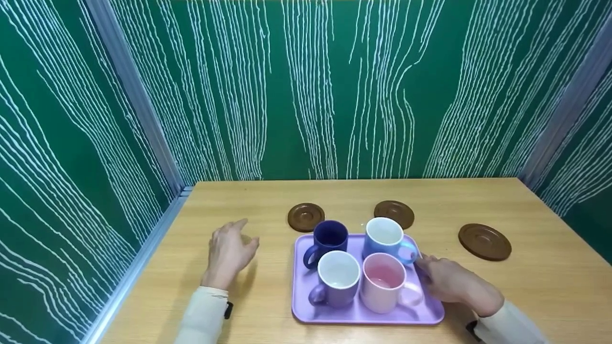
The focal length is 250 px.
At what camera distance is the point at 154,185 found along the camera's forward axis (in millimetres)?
837

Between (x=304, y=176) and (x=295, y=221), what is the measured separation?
0.208 metres

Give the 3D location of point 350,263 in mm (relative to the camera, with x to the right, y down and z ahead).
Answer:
(110, 174, 495)

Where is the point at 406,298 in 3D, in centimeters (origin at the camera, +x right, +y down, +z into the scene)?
(22.5, 25.0, 50.6)

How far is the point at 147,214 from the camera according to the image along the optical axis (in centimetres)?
79.9

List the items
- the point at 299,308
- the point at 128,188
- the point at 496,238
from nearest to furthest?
the point at 299,308 < the point at 496,238 < the point at 128,188

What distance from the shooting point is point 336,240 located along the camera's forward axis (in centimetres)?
56.1

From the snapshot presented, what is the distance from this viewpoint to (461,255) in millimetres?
620

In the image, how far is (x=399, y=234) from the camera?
0.559m

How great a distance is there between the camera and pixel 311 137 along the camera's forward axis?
0.800m

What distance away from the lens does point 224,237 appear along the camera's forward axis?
52.1 cm

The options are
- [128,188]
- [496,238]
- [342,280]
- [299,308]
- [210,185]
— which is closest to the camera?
[342,280]

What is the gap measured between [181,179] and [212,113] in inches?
12.10

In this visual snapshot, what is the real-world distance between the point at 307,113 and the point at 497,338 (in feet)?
2.064

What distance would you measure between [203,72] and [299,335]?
683 millimetres

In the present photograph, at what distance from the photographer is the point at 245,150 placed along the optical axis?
0.845 m

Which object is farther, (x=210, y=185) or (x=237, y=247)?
(x=210, y=185)

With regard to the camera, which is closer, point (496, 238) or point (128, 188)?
point (496, 238)

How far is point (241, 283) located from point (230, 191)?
349 millimetres

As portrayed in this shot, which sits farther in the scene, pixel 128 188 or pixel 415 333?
pixel 128 188

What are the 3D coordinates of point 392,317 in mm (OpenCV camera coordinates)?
(197, 288, 507)

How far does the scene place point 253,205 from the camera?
0.812m

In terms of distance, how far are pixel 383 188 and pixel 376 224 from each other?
285 millimetres
